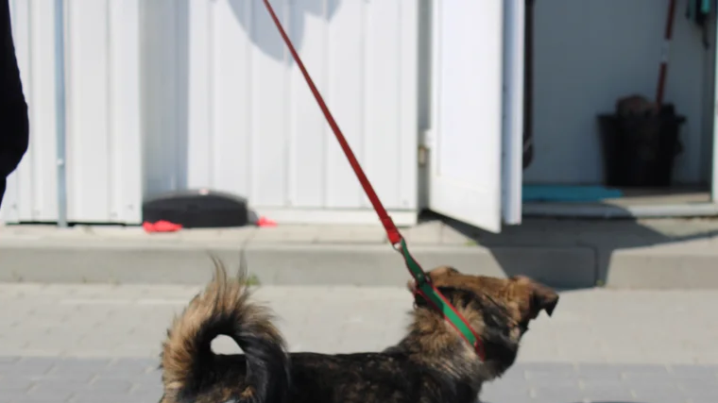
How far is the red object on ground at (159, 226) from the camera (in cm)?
932.8
